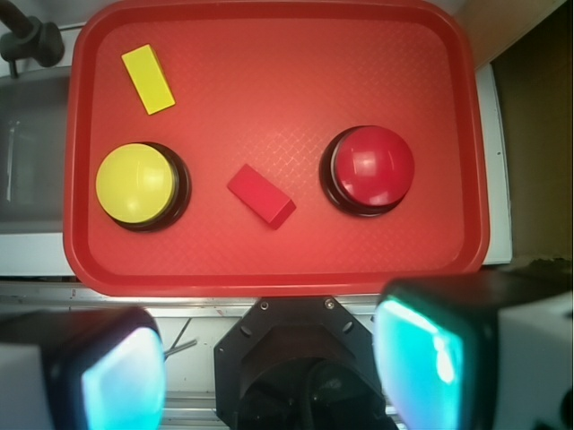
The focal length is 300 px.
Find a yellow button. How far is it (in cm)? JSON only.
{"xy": [137, 183], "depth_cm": 24.8}
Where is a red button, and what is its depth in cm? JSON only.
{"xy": [369, 168], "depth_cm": 25.5}
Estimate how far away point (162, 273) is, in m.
0.281
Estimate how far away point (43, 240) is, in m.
0.284
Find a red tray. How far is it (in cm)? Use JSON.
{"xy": [270, 268], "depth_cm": 28.3}
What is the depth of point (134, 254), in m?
0.281
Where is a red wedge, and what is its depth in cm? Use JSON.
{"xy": [261, 196], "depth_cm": 27.0}
